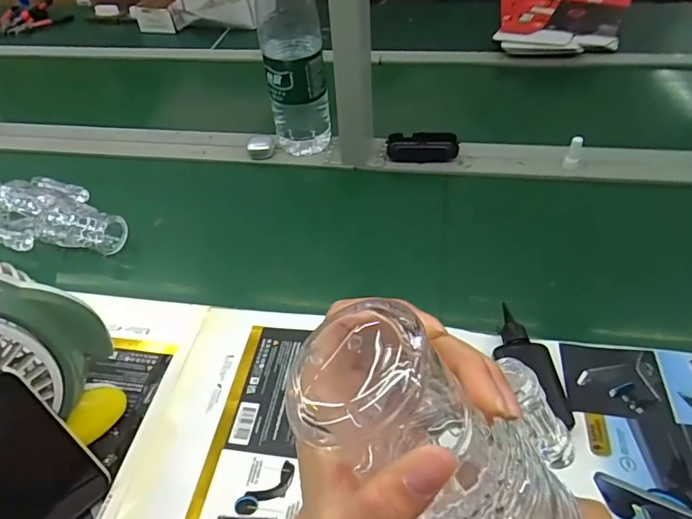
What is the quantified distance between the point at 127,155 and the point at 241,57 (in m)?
0.46

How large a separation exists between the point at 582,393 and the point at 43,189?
73.7 centimetres

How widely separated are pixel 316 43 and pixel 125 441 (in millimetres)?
571

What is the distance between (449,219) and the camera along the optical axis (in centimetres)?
66.5

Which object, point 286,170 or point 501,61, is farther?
point 501,61

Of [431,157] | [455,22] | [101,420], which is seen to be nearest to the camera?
[101,420]

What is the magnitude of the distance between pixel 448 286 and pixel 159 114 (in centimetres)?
163.7

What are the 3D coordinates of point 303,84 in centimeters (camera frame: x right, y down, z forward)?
(-6.2, -25.7, 72.3)

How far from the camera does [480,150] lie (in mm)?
774

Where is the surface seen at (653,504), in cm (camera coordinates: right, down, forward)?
(25.4, 20.3, 40.8)

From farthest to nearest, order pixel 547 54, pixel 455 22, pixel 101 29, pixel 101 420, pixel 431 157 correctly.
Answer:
pixel 101 29, pixel 455 22, pixel 547 54, pixel 431 157, pixel 101 420

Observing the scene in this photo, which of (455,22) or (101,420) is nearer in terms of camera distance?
(101,420)

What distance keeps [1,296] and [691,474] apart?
0.58 m

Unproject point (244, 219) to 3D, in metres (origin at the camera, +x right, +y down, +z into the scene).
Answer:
(-0.152, -0.060, 0.740)

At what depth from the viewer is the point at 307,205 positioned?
2.438ft

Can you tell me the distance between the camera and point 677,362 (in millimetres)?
493

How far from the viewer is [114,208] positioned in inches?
28.73

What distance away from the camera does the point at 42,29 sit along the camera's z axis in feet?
4.21

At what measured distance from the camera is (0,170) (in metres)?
0.76

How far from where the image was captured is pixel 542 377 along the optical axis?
48.7 centimetres

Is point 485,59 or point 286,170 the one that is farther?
point 485,59

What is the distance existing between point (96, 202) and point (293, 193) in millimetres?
293

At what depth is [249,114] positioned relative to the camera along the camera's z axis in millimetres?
1737
